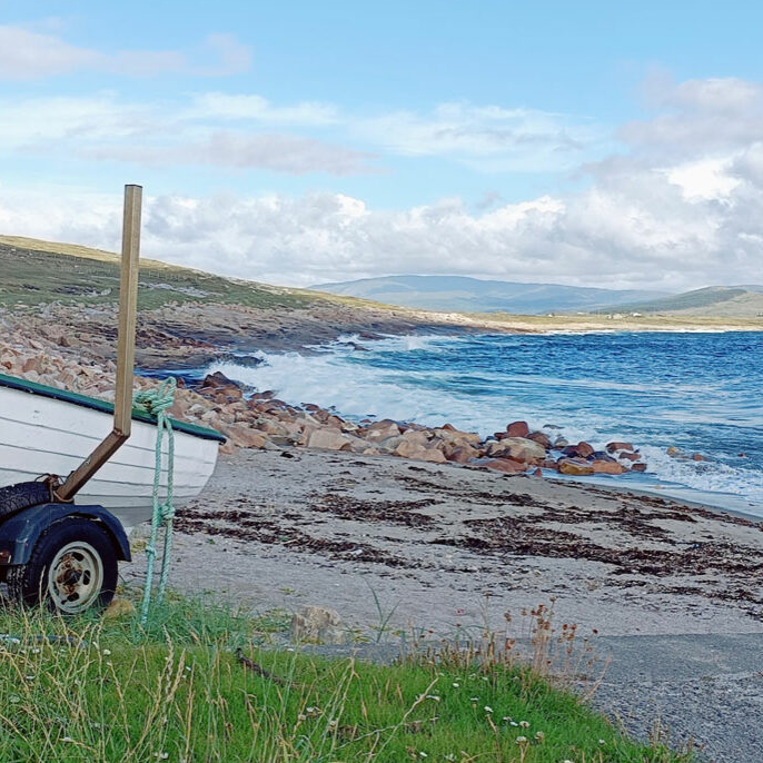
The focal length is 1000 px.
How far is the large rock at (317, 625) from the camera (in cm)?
657.8
